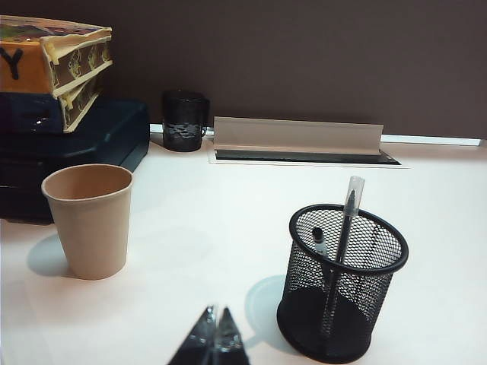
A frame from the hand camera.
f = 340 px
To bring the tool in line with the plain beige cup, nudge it left.
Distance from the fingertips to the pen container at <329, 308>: 7.3 inches.
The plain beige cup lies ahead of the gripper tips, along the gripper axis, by 7.0 inches.
